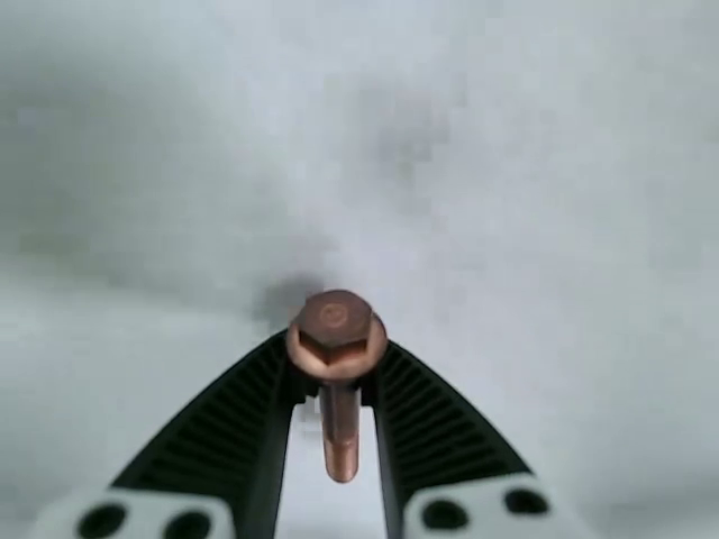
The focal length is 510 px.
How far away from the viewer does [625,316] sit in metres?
0.16

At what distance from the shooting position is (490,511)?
0.07 meters

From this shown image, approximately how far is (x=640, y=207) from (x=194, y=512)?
130 mm

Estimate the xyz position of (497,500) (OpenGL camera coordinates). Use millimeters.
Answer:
(20, -35, -76)

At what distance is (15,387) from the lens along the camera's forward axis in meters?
0.17

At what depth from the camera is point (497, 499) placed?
7.6cm

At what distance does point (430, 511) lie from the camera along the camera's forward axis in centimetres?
7.6

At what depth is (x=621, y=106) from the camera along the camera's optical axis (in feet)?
0.41

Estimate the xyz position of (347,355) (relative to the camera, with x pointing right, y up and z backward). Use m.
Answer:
(-0.003, -0.018, -0.107)

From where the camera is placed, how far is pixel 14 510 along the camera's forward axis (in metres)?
0.20

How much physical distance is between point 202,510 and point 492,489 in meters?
0.04

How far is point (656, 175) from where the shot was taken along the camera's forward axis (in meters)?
0.13

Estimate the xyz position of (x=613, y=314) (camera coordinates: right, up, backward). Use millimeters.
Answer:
(80, -15, -160)

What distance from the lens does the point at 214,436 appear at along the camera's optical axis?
94 mm

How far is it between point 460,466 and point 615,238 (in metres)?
0.09
